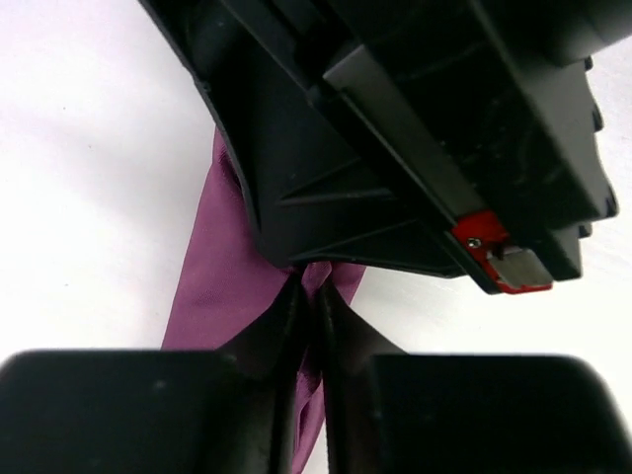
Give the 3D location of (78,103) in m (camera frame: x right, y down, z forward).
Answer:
(-0.096, -0.057, 0.151)

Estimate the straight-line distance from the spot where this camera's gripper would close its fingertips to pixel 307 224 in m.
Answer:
0.047

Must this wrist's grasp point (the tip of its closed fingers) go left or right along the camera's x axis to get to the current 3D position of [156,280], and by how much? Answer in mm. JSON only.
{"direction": "left", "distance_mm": 71}

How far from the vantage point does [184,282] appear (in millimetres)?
171

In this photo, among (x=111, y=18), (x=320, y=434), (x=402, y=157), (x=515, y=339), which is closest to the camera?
(x=402, y=157)

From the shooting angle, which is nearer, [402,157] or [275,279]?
[402,157]

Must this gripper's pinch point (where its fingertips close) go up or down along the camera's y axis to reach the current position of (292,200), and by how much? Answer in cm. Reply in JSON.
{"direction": "up", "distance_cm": 3.0}

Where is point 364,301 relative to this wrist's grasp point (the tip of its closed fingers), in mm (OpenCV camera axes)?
(23, 6, 12)

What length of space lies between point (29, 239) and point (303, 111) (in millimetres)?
174

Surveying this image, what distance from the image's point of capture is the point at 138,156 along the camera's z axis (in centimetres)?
15.5

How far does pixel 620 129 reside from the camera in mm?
123

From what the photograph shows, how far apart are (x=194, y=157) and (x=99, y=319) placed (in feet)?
0.339

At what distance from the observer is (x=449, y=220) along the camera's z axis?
0.067 metres

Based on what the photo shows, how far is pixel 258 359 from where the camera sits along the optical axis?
0.239ft

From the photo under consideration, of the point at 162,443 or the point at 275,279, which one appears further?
the point at 275,279

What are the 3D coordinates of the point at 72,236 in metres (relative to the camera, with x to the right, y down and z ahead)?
(-0.114, -0.004, 0.176)

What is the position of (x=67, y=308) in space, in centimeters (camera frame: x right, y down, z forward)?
(-12.7, 3.3, 19.3)

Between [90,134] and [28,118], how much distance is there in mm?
29

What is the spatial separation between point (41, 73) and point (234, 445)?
0.565ft

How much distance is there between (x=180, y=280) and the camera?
171 millimetres

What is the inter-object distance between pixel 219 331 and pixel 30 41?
140mm

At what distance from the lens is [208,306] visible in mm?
175

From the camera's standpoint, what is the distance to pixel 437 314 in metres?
0.158

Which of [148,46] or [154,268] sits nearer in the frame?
[148,46]

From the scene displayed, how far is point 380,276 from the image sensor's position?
6.15 inches

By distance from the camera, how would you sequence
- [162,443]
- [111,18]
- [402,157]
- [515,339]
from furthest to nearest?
[515,339] → [111,18] → [402,157] → [162,443]
